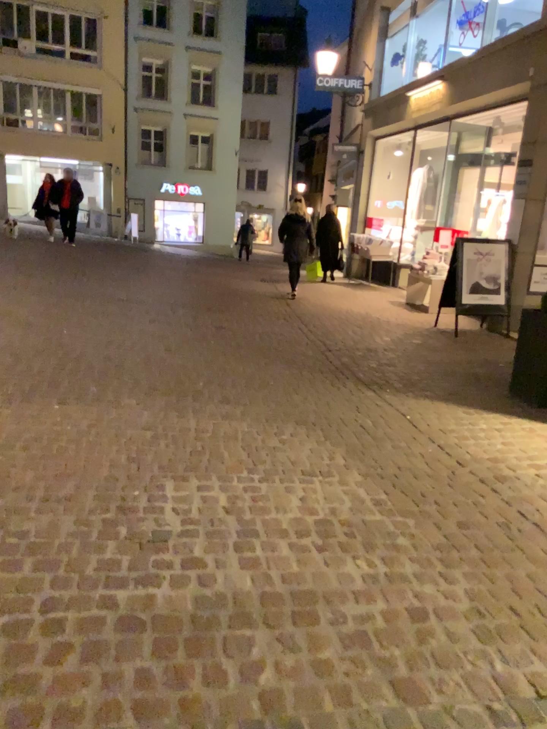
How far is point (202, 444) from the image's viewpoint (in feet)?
10.9

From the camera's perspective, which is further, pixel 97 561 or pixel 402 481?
pixel 402 481

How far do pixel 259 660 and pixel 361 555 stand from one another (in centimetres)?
74

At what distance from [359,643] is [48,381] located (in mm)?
2817

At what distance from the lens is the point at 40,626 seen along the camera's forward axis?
1.82m

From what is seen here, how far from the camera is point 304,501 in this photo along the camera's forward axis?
2793 millimetres

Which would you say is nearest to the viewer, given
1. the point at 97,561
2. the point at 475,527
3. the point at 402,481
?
the point at 97,561

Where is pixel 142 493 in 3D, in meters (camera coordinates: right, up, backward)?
(-0.58, -0.61, -2.70)

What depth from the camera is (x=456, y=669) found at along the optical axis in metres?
1.83

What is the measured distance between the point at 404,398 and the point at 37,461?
8.80 feet

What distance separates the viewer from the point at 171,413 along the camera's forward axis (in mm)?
3725

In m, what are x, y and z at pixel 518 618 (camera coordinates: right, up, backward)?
(0.86, -0.92, -2.11)

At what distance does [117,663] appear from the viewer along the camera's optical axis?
1706mm

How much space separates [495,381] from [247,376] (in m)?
2.05

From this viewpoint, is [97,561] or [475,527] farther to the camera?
[475,527]

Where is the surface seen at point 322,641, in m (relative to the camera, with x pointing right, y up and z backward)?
(0.16, -0.89, -1.89)

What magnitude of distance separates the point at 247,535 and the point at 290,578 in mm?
316

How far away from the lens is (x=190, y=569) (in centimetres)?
217

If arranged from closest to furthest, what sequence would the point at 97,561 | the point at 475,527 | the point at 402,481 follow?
1. the point at 97,561
2. the point at 475,527
3. the point at 402,481

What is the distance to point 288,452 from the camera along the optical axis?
3.35m

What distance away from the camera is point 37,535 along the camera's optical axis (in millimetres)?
2283

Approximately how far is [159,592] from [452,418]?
8.80 ft
